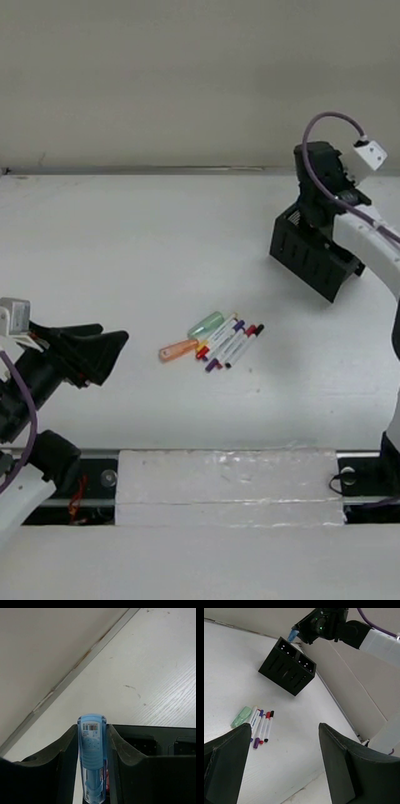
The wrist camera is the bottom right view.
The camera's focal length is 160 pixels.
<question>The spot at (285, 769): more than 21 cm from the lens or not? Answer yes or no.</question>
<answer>Yes</answer>
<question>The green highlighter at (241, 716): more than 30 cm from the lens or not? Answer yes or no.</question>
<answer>Yes</answer>
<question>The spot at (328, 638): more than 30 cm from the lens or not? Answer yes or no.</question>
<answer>Yes</answer>
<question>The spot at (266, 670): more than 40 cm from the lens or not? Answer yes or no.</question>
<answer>Yes</answer>
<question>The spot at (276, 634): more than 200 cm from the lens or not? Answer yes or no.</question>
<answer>No</answer>
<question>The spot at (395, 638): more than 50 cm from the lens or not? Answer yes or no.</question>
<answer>No</answer>
